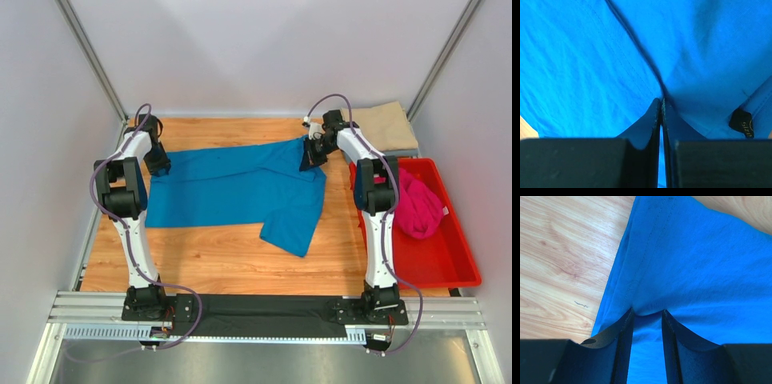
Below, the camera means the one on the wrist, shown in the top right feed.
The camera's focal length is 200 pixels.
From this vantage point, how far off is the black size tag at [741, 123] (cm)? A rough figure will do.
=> 12 cm
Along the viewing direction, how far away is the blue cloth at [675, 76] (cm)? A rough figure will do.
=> 13 cm
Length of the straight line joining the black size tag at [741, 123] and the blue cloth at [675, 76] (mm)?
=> 51 mm
